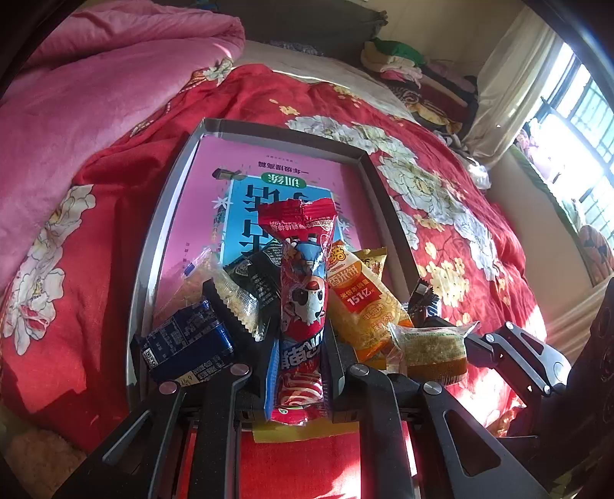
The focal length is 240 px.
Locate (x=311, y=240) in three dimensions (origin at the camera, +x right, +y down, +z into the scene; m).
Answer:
(0.004, -0.010, 0.101)

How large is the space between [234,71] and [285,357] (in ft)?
1.97

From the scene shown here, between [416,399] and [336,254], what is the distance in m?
0.12

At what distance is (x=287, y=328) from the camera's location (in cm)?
9.9

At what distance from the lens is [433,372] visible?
10.0 centimetres

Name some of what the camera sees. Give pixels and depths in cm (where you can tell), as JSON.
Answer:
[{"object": "dark blue packet", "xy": [188, 345], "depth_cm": 10.2}, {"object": "black packet", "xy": [261, 276], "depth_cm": 15.3}, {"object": "yellow rice-cracker packet", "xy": [356, 303], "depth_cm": 15.0}, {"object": "grey tray", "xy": [161, 230], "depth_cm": 16.3}, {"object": "bright window", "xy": [576, 134]}]

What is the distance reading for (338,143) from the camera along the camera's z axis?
287mm

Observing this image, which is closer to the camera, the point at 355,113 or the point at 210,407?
the point at 210,407

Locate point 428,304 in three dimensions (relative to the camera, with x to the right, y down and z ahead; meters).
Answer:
(0.092, 0.031, 0.155)

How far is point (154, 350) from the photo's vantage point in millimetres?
99

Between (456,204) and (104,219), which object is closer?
(104,219)

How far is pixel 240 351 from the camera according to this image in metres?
0.10

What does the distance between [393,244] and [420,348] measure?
0.15 m

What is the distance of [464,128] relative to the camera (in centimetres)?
128.6

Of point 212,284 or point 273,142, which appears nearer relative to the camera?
point 212,284

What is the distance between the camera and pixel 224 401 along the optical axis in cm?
6.2

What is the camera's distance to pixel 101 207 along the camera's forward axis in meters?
0.17

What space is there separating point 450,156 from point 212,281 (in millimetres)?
719
